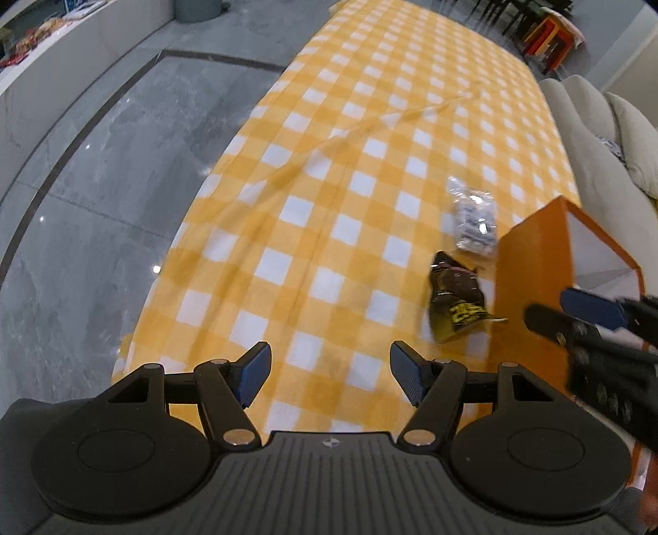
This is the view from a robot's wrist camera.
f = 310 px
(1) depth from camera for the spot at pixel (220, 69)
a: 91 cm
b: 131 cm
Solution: a: 91 cm
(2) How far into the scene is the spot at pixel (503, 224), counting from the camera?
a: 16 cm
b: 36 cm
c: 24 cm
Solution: b: 36 cm
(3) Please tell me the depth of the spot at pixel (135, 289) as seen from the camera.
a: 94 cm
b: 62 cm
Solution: b: 62 cm
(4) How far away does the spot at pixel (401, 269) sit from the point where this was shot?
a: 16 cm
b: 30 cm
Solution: b: 30 cm
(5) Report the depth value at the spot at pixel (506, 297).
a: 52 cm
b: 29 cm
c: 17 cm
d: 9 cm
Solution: b: 29 cm
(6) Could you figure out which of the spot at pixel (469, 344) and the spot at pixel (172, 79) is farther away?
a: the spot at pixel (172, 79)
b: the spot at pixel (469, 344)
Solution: a: the spot at pixel (172, 79)
